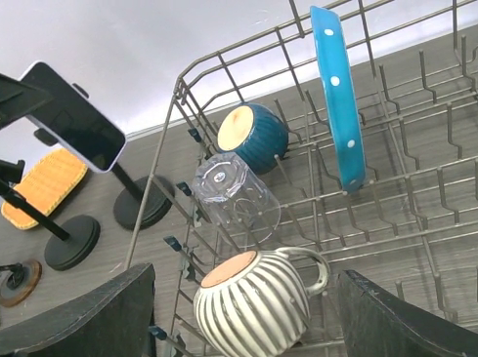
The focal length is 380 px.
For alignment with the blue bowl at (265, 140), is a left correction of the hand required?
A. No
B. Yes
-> A. No
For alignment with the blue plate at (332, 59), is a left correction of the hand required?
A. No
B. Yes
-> A. No
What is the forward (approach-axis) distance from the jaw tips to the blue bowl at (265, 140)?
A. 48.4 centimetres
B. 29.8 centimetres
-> B. 29.8 centimetres
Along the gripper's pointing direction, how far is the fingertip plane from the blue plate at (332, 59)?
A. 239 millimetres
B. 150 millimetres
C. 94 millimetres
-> A. 239 millimetres
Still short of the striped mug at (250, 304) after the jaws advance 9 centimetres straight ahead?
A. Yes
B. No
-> B. No
